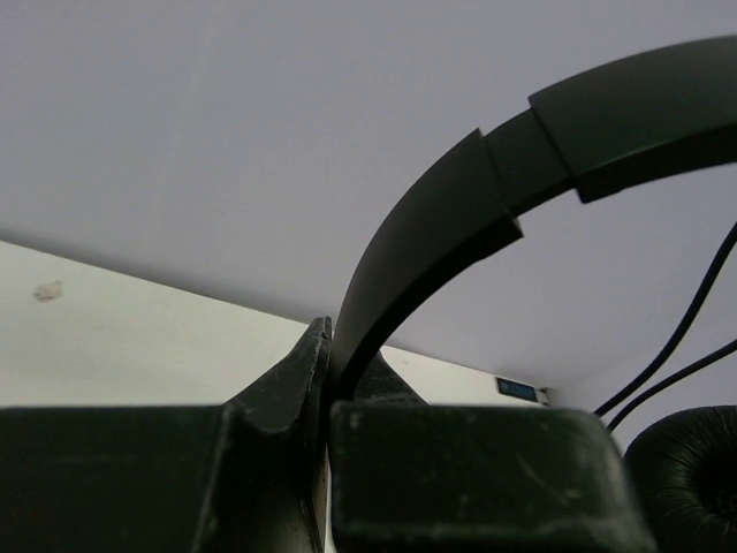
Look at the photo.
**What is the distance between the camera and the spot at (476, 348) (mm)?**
It's about 779mm away.

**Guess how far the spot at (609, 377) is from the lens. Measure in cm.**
Maybe 84cm.

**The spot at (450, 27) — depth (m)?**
It's 0.36m away.

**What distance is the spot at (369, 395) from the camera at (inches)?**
Its depth is about 3in.

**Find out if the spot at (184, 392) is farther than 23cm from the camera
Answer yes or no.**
yes

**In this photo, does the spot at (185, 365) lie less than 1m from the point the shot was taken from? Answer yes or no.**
yes

